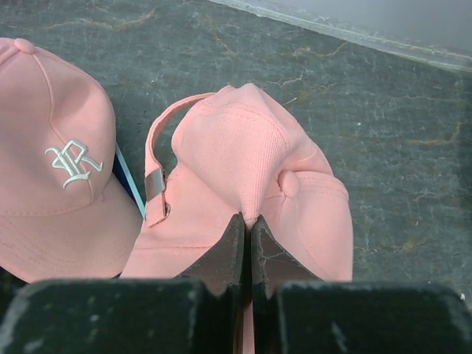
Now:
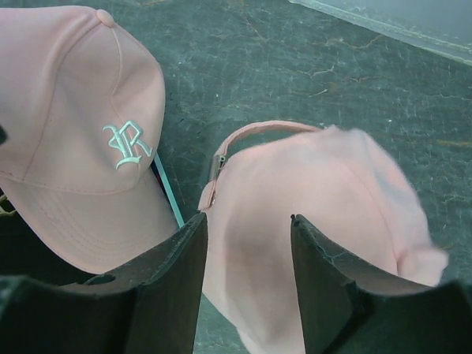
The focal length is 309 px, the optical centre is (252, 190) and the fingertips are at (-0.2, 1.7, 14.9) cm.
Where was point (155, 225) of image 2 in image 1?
[120, 235]
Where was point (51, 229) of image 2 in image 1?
[8, 253]
